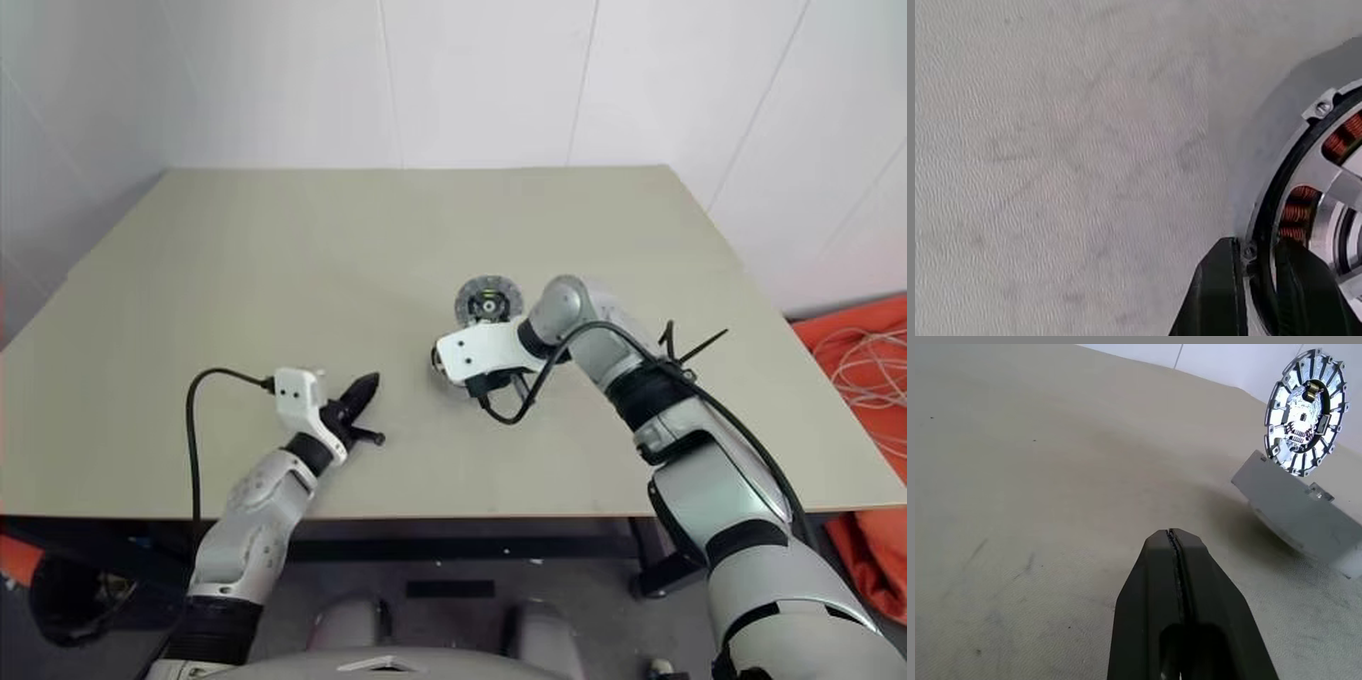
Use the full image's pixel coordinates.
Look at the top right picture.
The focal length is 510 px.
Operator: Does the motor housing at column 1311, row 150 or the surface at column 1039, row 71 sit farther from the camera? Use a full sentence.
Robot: Of the two, the motor housing at column 1311, row 150 and the surface at column 1039, row 71, the farther is the surface at column 1039, row 71.
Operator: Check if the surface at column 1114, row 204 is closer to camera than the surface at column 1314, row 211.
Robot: No
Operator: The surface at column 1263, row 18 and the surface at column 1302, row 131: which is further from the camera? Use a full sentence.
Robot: Comparing how far the surface at column 1263, row 18 and the surface at column 1302, row 131 are from the camera, the farther is the surface at column 1263, row 18.
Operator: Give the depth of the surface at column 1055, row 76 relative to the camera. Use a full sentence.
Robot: Relative to the camera, the surface at column 1055, row 76 sits at a depth of 13.0 cm.
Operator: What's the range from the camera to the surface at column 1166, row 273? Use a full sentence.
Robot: The distance from the camera to the surface at column 1166, row 273 is 14.3 cm.
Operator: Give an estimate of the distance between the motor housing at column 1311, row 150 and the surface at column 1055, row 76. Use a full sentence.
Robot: The estimated distance from the surface at column 1055, row 76 to the motor housing at column 1311, row 150 is 6.9 cm.
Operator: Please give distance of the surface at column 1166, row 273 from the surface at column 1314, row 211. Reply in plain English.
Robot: Straight-line distance, the surface at column 1166, row 273 to the surface at column 1314, row 211: 5.7 cm.
